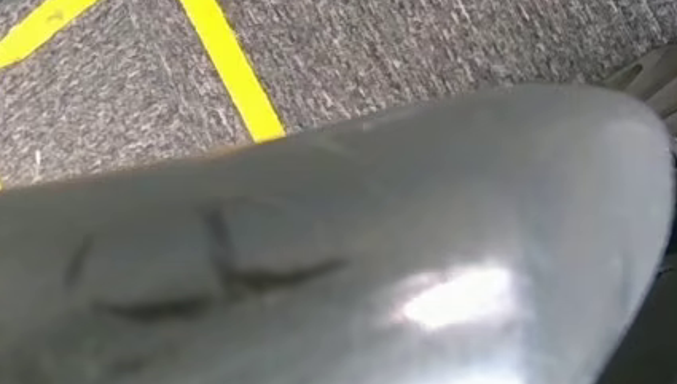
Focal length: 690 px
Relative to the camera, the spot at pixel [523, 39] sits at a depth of 541 mm.
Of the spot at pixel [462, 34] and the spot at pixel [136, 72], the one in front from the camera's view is the spot at pixel [462, 34].
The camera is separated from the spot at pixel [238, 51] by 638 mm.
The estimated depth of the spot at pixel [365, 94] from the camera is 605 mm.
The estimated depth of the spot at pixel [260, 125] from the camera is 657 mm.
